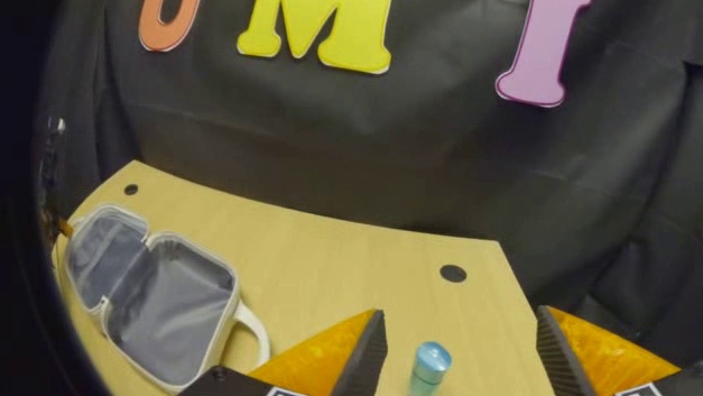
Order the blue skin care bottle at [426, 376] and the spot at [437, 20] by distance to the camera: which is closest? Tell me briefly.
The blue skin care bottle at [426, 376], I think.
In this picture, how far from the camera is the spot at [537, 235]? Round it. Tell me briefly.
Its depth is about 82 centimetres.
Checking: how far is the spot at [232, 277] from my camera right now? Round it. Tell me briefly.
Approximately 51 centimetres.
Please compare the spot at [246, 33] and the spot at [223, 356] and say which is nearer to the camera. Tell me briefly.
The spot at [223, 356] is the nearer one.
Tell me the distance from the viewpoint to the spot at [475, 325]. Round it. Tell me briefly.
That's 59 centimetres.
